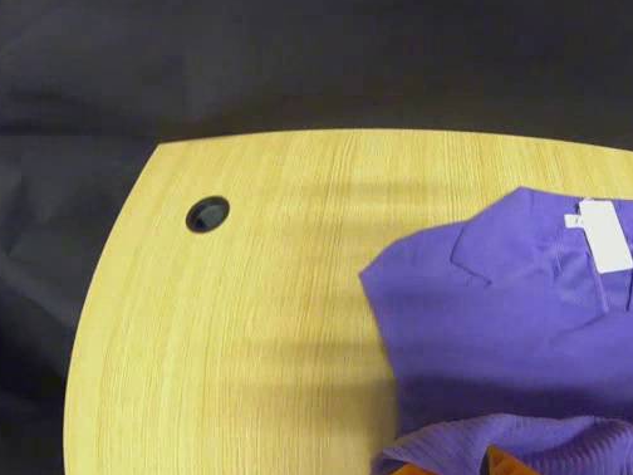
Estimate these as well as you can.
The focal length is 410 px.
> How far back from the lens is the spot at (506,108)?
408mm
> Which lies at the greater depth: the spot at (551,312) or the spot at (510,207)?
The spot at (510,207)
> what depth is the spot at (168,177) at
538mm
